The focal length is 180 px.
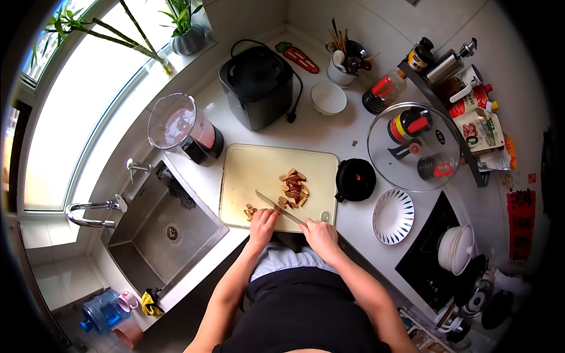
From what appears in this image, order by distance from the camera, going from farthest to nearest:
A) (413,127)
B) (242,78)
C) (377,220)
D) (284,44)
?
(284,44), (377,220), (413,127), (242,78)

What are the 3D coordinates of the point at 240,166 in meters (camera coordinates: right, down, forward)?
(-0.127, -0.024, 0.596)

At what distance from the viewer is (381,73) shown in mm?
538

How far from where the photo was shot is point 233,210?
57.6 cm

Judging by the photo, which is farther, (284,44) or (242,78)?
(284,44)

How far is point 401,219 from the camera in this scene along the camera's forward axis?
0.563 meters

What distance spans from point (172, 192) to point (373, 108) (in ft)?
3.135

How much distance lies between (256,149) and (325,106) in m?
0.280

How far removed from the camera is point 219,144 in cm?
58.5

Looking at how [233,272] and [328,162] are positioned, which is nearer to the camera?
[233,272]

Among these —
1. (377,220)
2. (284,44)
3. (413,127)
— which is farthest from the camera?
(284,44)

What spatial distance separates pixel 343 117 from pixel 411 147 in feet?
0.913

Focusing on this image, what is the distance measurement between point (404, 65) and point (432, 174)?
45.1 centimetres

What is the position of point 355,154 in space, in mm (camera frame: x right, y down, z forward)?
(279, -71, 612)

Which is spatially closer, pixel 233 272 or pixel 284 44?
pixel 233 272

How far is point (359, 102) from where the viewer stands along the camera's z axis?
24.91 inches

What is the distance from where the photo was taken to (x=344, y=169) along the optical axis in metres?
0.562

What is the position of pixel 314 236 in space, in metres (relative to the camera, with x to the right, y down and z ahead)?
(0.092, 0.163, 0.442)

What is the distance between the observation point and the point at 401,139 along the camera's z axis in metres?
0.582

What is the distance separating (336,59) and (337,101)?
15.7 cm

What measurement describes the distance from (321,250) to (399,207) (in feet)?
1.305

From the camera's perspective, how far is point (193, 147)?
0.375 m

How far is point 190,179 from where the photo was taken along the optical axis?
59.0 centimetres
